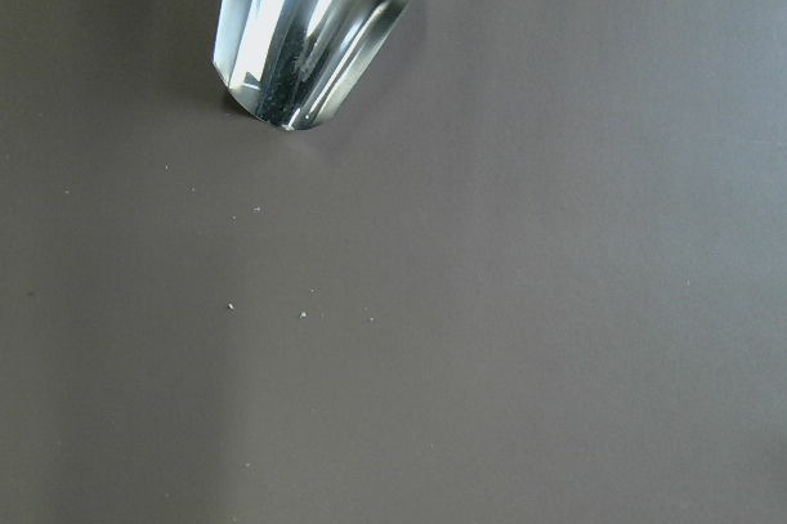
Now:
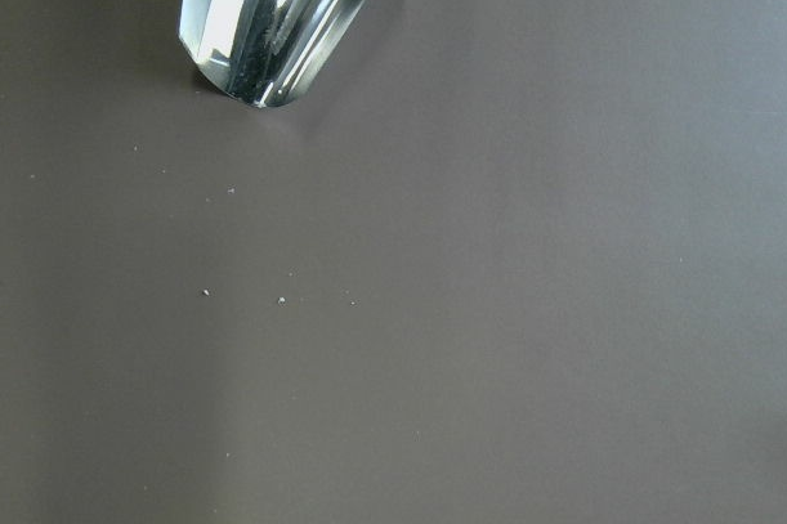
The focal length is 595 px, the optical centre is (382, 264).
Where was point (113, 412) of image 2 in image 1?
[138, 421]
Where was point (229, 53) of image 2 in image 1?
[260, 77]
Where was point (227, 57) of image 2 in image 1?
[258, 80]
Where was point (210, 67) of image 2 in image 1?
[241, 91]
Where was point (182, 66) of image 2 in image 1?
[213, 90]
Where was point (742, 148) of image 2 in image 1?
[748, 177]
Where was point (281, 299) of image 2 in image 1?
[303, 314]
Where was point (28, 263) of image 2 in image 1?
[60, 275]
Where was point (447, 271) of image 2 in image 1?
[463, 289]
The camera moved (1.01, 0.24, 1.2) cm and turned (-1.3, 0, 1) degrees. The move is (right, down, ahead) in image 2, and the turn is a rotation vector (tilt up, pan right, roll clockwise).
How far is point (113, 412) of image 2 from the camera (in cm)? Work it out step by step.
Same point in image 1: (138, 421)
Lens distortion: small
Without the rotation = (138, 421) rotated by (1.3, 0, -1) degrees = (142, 411)
Shift in x = 142 − 113 = 29 px
Pixels from centre = 142 − 382 = -240 px
Depth = (focal length × move right − pixels from centre × move ahead) / shift = (595 × 1.01 − (-240) × 1.2) / 29 = (600.95 − (-288)) / 29 = 888.95 / 29 = 30.7 cm
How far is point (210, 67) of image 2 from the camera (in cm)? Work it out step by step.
Same point in image 1: (241, 91)
Lens distortion: small
Without the rotation = (241, 91) rotated by (1.3, 0, -1) degrees = (237, 79)
Shift in x = 237 − 210 = 27 px
Pixels from centre = 237 − 382 = -145 px
Depth = (focal length × move right − pixels from centre × move ahead) / shift = (595 × 1.01 − (-145) × 1.2) / 27 = (600.95 − (-174)) / 27 = 774.95 / 27 = 28.7 cm
